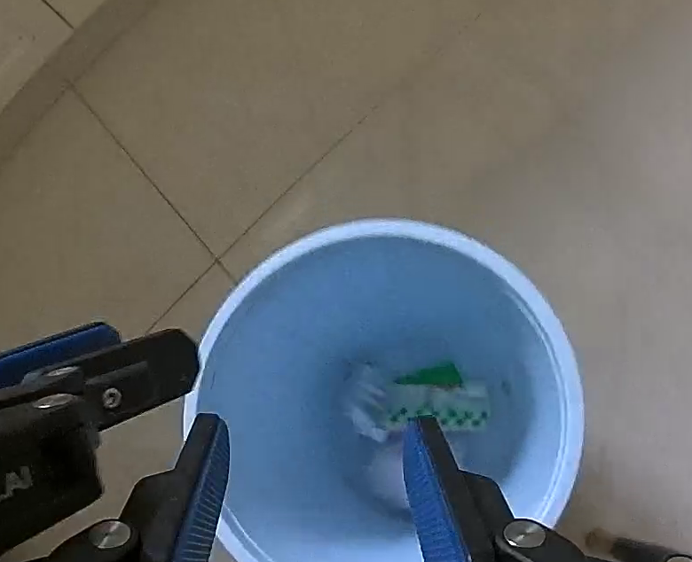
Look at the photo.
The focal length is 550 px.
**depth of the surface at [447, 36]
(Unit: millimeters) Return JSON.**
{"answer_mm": 614}

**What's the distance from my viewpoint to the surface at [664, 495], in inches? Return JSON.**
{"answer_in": 16.4}

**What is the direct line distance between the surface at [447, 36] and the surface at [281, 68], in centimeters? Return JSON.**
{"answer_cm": 21.1}

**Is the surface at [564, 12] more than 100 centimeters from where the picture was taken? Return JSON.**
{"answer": false}

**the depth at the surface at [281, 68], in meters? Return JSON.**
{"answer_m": 0.653}

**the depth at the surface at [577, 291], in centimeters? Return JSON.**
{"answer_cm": 49.6}

